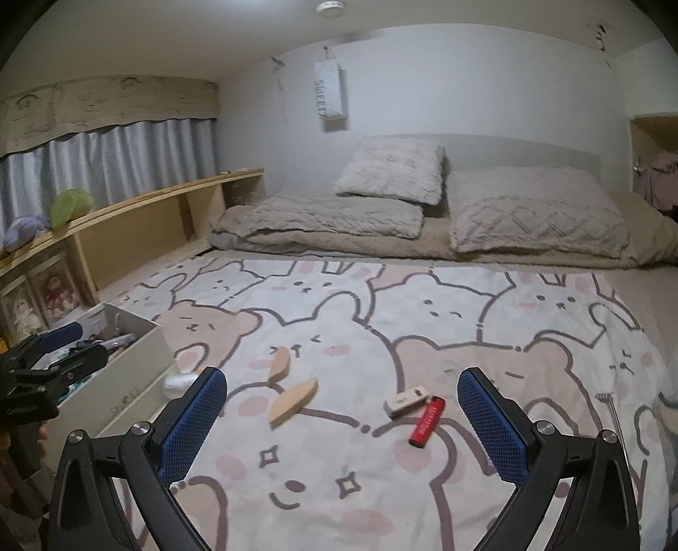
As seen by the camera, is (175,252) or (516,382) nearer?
(516,382)

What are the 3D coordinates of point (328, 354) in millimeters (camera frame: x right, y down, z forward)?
(-17, 130, 437)

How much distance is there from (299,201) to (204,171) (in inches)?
30.96

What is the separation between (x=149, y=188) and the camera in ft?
3.34

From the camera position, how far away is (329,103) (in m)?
1.02

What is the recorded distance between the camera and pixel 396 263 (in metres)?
0.78

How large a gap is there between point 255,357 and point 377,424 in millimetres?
254

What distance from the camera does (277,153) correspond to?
4.305ft

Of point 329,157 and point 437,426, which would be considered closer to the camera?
point 437,426

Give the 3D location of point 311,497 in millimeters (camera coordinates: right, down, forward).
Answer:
(-29, 221, 206)

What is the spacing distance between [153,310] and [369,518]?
2.378 ft

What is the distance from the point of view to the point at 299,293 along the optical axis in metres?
0.66

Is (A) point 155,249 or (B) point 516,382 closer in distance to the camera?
(B) point 516,382

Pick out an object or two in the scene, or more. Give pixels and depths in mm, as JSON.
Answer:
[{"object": "bunny blanket", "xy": [430, 295], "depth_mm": 570}]

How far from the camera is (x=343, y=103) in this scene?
3.441 ft

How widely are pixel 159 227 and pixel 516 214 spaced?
141.6 cm

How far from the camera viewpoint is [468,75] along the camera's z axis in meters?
0.83

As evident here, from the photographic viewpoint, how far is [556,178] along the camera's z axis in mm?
711
